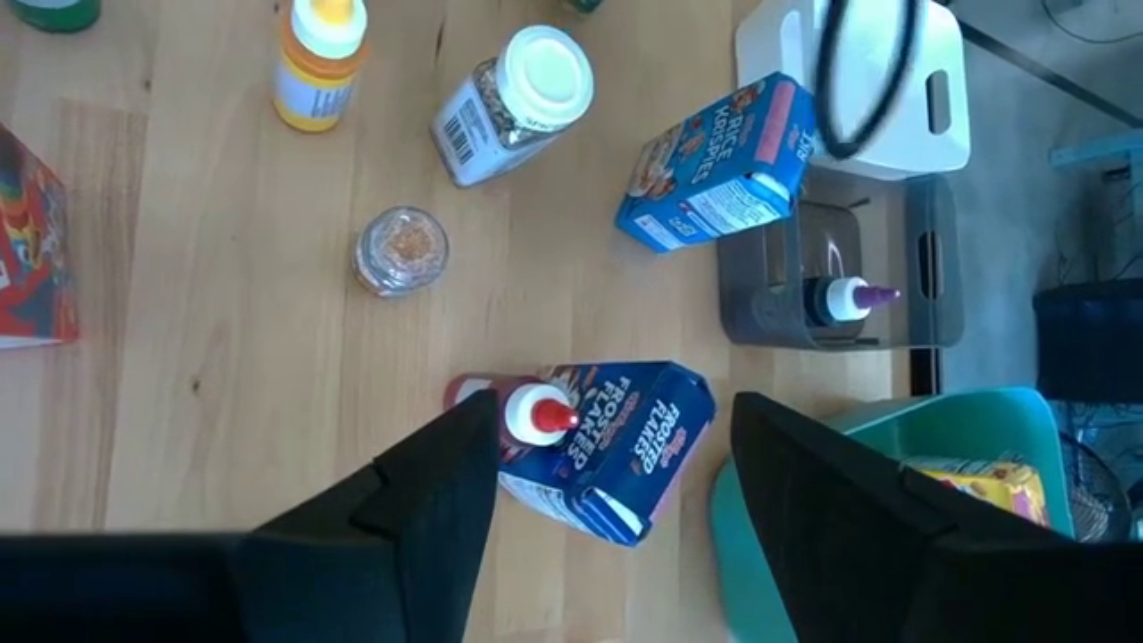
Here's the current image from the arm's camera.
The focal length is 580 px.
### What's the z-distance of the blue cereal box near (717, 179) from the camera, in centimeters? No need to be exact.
32 cm

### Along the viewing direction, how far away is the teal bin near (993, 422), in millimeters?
465 mm

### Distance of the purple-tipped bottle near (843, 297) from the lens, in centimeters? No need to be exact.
37 cm

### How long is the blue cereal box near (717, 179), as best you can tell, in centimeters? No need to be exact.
13 cm

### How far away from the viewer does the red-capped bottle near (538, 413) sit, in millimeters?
257 mm

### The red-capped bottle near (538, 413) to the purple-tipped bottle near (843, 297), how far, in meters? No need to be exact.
0.23 m

